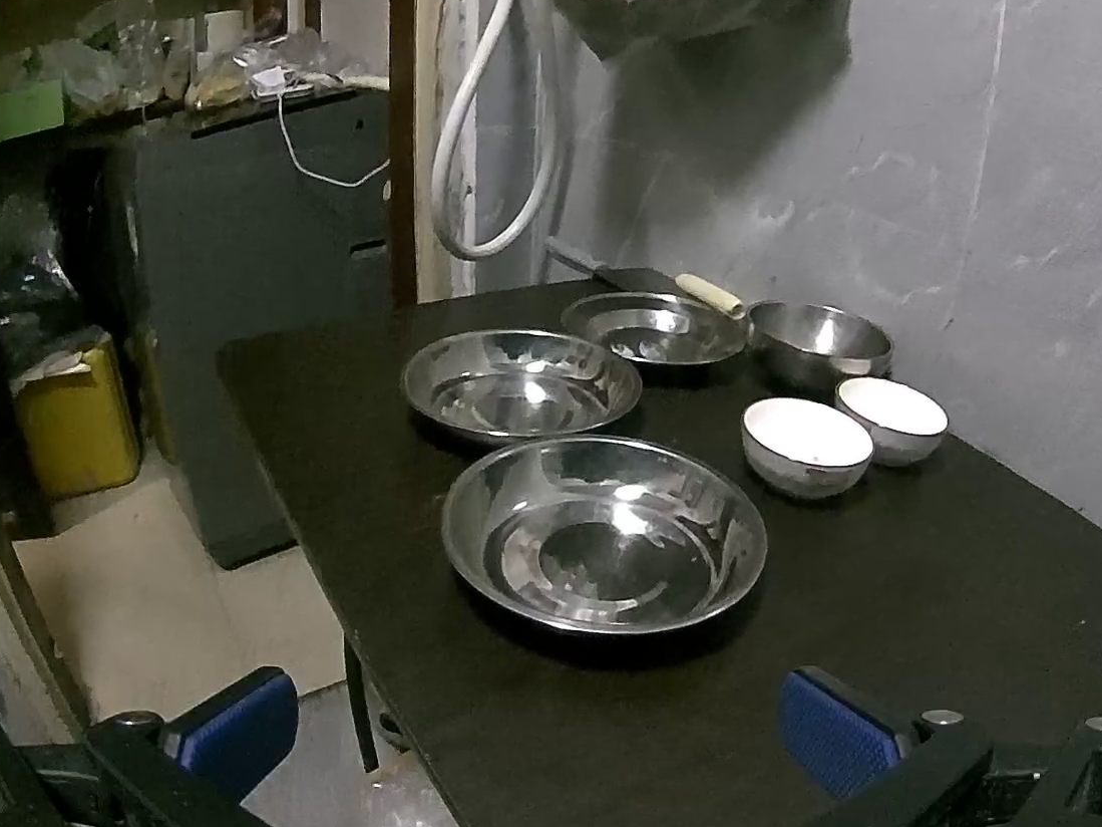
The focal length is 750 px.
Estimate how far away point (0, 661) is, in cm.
85.6
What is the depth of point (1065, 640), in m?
0.346
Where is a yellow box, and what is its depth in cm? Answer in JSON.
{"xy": [76, 415], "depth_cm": 152.3}
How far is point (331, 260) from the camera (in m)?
1.265
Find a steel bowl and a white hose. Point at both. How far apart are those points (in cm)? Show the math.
Steel bowl: pixel (583, 532), depth: about 40.4 cm
White hose: pixel (543, 70), depth: about 84.4 cm
Gap in the image plane: about 55.7 cm
Depth gap = 84.4 - 40.4 = 44.0 cm
Distance = sqrt(gap in the image plane^2 + depth gap^2) = sqrt(55.7^2 + 44.0^2) = 71.0 cm
